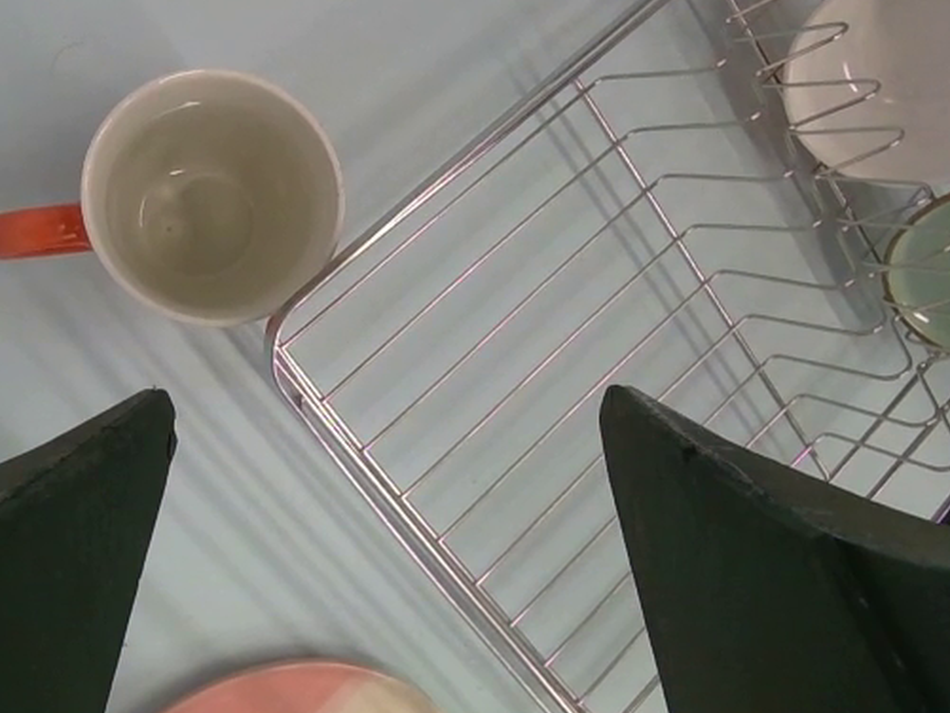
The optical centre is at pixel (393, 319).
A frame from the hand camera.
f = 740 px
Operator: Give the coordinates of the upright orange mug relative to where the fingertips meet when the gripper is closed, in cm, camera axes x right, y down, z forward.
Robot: (-7.7, -7.2, 17.5)
